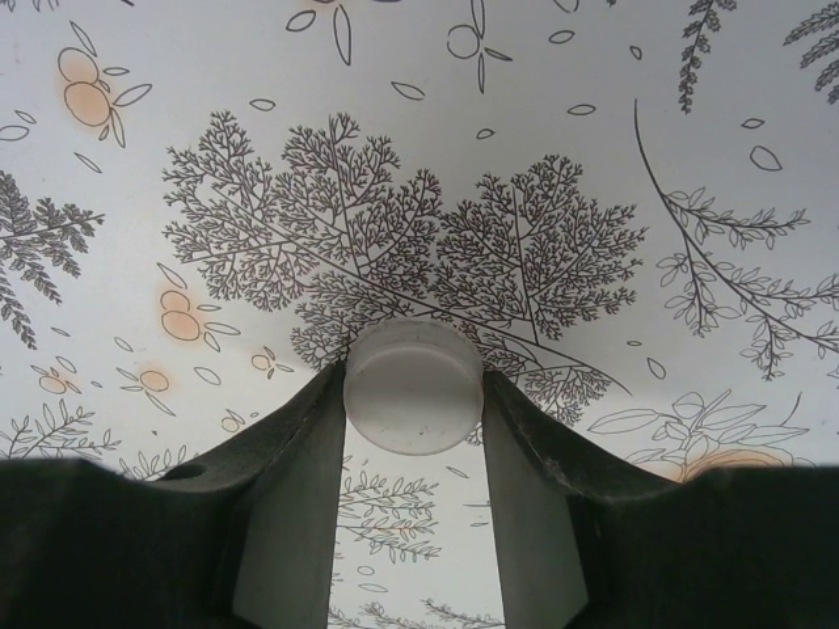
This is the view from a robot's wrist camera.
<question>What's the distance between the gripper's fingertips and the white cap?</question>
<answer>Distance is 1.4 centimetres.</answer>
